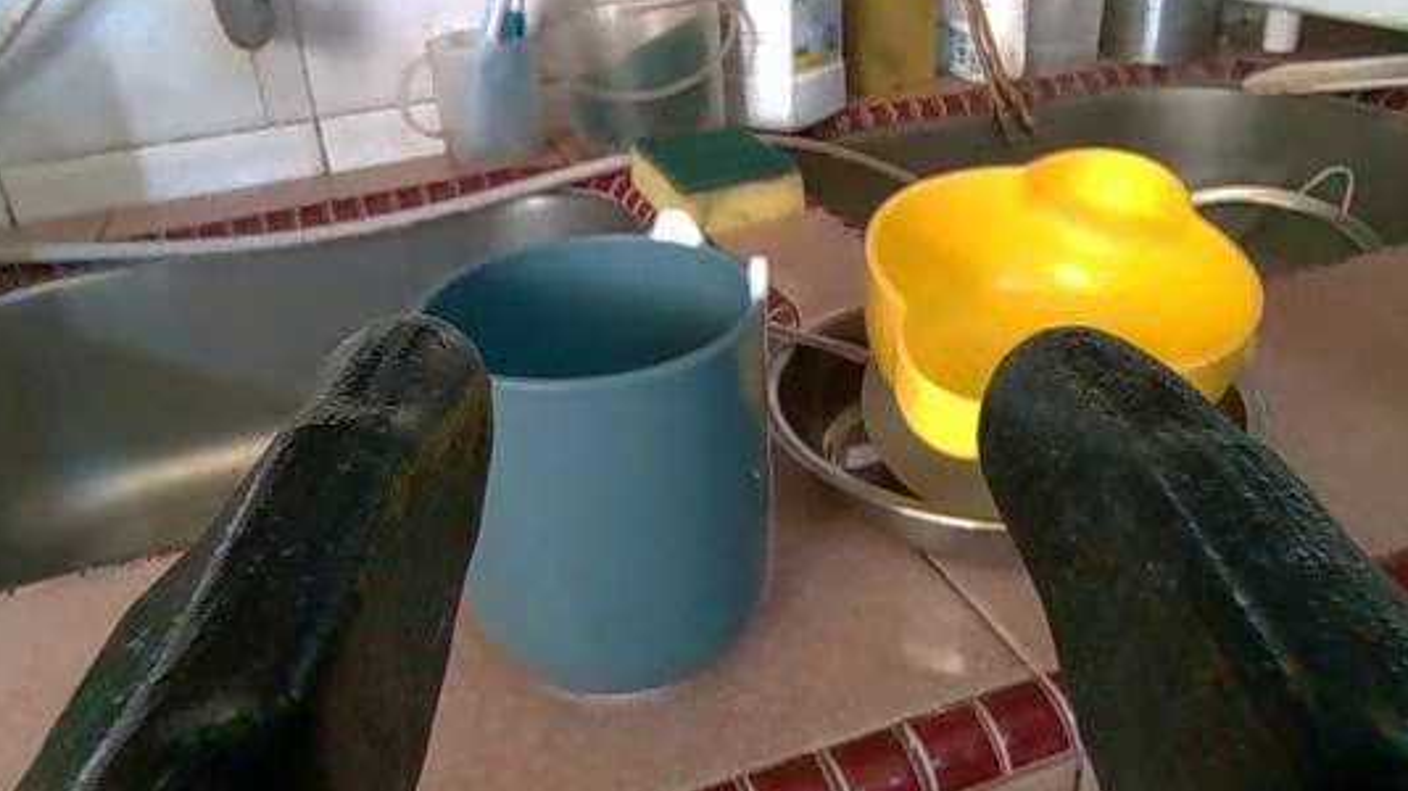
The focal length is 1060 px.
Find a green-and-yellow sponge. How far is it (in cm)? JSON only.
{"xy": [726, 180], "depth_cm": 55.1}
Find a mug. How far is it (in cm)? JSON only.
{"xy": [620, 557], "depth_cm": 23.5}
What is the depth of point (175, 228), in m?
0.62
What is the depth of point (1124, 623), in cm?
7.7
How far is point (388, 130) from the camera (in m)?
0.70
